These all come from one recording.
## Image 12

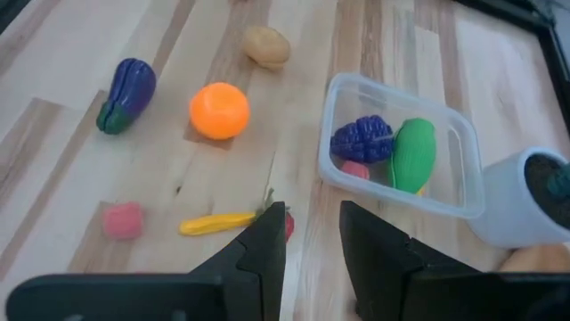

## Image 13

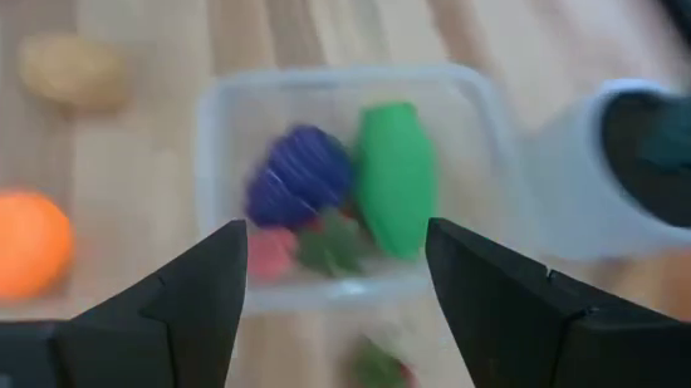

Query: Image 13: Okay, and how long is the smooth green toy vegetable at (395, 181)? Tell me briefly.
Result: Maybe 3.4 inches.
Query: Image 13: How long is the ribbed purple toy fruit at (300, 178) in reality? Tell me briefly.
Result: I'd say 2.5 inches.
